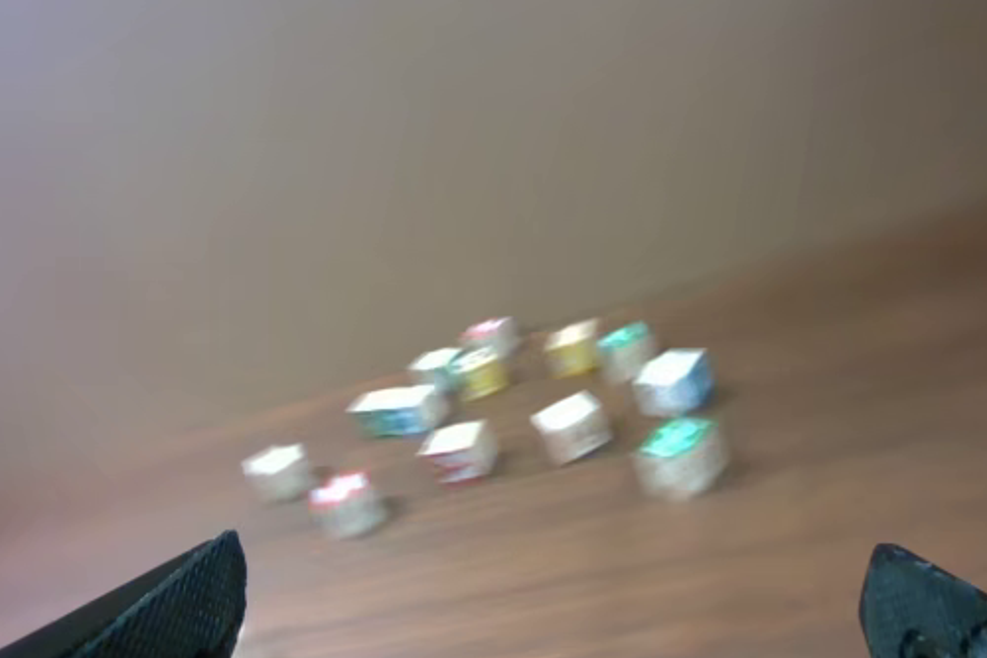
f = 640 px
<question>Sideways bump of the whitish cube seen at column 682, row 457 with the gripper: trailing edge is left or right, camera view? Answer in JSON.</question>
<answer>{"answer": "left"}</answer>
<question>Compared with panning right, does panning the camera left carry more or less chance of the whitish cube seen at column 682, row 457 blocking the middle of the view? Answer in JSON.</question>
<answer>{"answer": "less"}</answer>
